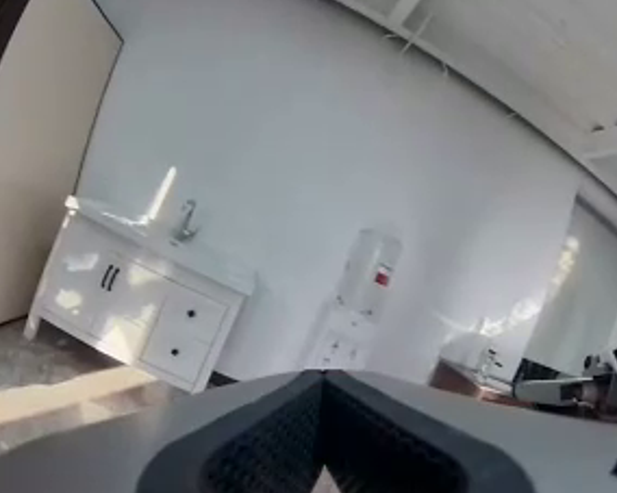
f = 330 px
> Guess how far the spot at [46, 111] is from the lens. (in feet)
About 4.6 feet.
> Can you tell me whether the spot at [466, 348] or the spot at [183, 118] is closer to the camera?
The spot at [183, 118].
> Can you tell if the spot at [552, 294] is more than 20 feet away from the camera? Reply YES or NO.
NO.
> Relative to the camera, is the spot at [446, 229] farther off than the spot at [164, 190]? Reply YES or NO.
YES.
